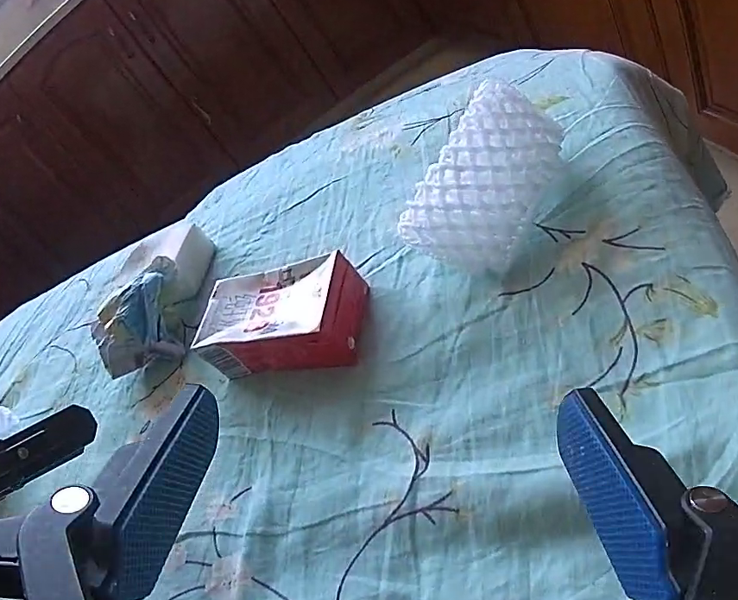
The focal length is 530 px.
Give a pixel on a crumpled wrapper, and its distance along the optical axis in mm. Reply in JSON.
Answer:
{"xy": [140, 318], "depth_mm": 312}

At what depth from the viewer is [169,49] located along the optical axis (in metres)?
1.23

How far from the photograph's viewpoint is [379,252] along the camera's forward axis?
286mm

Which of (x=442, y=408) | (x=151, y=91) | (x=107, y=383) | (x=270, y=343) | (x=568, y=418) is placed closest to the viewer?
(x=568, y=418)

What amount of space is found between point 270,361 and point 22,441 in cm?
12.8

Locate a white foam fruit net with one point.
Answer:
(485, 185)

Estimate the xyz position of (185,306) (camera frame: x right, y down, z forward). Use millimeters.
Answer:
(-125, 6, 348)

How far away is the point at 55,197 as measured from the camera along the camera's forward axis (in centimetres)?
133.6

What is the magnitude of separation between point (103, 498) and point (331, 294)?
6.65 inches

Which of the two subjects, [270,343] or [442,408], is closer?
[442,408]

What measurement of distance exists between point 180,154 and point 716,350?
4.883ft

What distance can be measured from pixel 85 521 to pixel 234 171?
1530 millimetres

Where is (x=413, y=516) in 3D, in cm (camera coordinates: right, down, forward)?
(1.6, 8.0, 18.4)

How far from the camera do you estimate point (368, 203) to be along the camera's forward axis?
1.051 feet

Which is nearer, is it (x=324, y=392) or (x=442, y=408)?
(x=442, y=408)

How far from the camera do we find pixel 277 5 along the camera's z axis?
1261 mm

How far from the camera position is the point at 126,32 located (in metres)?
1.16

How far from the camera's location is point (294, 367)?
10.36 inches

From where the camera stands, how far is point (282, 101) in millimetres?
1430
